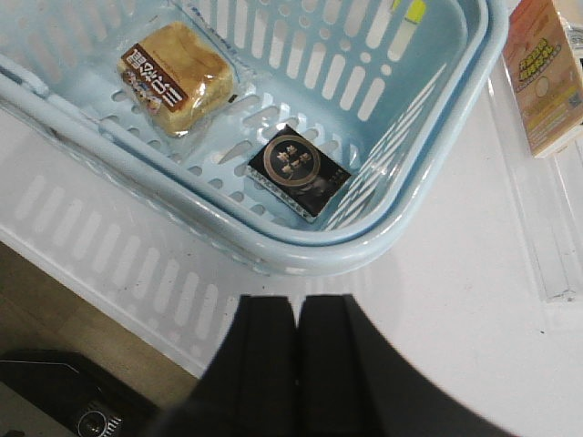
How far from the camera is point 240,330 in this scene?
0.097 metres

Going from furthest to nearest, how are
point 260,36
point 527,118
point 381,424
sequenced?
1. point 527,118
2. point 260,36
3. point 381,424

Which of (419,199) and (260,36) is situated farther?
(260,36)

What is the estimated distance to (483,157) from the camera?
0.444 meters

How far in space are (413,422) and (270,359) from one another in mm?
31

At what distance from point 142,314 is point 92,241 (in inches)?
2.90

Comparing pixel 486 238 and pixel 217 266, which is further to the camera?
pixel 486 238

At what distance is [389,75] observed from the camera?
0.351 metres

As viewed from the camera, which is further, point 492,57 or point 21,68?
point 492,57

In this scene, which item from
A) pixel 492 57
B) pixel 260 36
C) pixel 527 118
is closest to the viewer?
pixel 492 57

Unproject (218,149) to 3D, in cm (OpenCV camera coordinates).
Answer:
(-6.3, -5.2, 40.3)

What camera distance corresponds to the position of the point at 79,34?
1.243 ft

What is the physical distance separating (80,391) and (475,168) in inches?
35.98

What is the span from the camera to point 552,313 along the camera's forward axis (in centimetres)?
39.4

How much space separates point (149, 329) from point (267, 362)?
29.0 cm

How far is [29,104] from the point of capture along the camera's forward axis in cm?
20.1

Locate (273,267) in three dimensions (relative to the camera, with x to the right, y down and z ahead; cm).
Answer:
(-0.7, 2.6, 19.8)

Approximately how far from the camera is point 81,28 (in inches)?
14.84

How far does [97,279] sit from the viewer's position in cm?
35.7

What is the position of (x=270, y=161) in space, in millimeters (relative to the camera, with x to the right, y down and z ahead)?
(-15, -39, 374)

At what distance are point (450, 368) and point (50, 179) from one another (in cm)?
36.6

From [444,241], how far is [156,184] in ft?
0.955

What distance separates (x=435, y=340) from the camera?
372 mm
